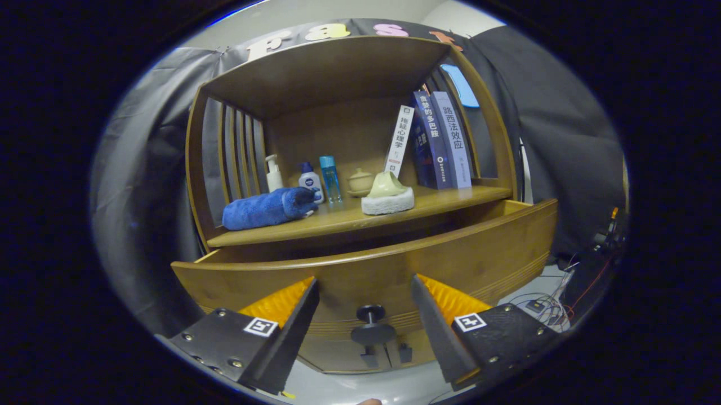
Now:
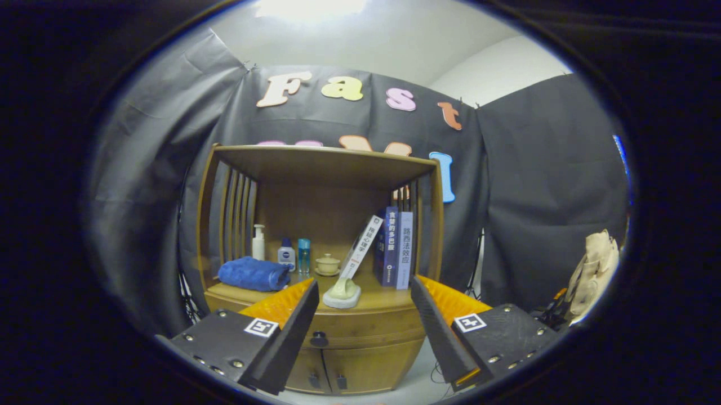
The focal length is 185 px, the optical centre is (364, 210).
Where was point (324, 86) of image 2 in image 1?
[307, 35]
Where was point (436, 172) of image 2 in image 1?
[452, 50]
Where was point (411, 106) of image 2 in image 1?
[403, 34]
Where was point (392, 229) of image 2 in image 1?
[429, 112]
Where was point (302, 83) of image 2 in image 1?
[283, 40]
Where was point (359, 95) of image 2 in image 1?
[346, 33]
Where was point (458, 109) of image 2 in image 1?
[452, 37]
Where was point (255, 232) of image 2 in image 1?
[268, 167]
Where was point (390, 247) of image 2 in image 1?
[433, 134]
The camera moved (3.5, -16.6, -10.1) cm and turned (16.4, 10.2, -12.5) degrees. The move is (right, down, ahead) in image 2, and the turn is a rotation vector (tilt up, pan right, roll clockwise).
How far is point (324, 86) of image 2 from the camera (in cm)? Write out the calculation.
Same point in image 1: (307, 35)
Lens distortion: too large to triangulate
Estimated depth ≈ 80.8 cm
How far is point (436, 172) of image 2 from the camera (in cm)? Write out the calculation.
Same point in image 1: (452, 50)
Lens distortion: too large to triangulate
Estimated depth ≈ 43.6 cm
